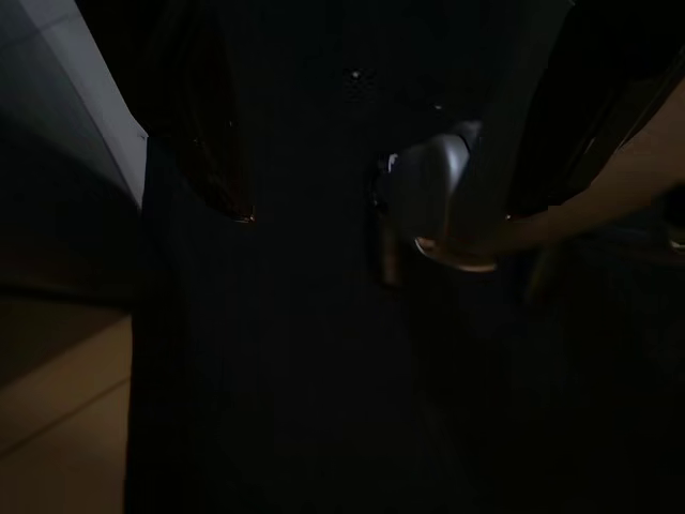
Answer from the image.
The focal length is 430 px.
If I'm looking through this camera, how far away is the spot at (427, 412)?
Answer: 63.1 centimetres.
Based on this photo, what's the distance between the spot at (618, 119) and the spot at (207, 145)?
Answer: 7.4 centimetres.
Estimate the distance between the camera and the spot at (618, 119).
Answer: 7.3 centimetres.
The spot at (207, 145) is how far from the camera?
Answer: 8.0 centimetres.
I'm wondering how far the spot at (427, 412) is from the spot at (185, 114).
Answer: 62.9 centimetres.
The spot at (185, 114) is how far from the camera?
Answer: 7.3 centimetres.
